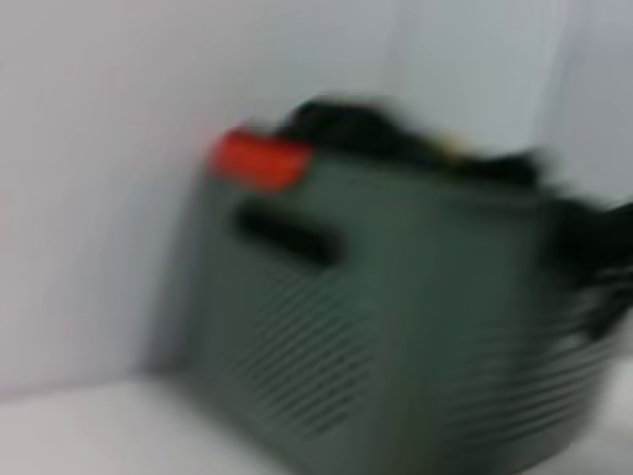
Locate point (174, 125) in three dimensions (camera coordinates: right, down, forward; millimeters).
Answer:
(-108, -92, 480)

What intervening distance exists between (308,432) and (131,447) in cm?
12.6

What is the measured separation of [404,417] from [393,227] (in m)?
0.12

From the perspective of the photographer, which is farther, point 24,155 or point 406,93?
point 406,93

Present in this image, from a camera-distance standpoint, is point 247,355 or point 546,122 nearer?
point 247,355

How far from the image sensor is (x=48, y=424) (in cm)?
44.1

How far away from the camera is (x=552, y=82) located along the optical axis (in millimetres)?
915

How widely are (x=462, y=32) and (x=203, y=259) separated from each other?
16.40 inches

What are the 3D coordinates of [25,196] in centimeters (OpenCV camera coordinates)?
(-19.6, -3.0, 41.9)

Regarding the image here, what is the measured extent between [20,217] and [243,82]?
0.681ft

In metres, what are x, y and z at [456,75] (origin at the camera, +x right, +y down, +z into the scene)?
(0.175, -0.197, 0.724)

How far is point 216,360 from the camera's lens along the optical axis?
0.50 metres

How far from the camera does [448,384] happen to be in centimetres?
37.4

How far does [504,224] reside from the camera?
354mm

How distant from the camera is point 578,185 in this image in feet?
2.98

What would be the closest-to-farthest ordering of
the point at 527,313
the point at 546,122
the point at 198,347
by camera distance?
the point at 527,313, the point at 198,347, the point at 546,122

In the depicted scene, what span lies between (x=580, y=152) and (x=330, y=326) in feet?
2.16

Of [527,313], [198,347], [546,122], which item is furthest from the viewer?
[546,122]

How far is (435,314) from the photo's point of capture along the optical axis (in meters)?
0.36

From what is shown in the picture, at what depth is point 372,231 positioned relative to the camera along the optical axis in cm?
38.0

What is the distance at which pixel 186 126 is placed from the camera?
487 millimetres

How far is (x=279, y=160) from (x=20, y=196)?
0.591 ft

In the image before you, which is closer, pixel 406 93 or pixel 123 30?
pixel 123 30
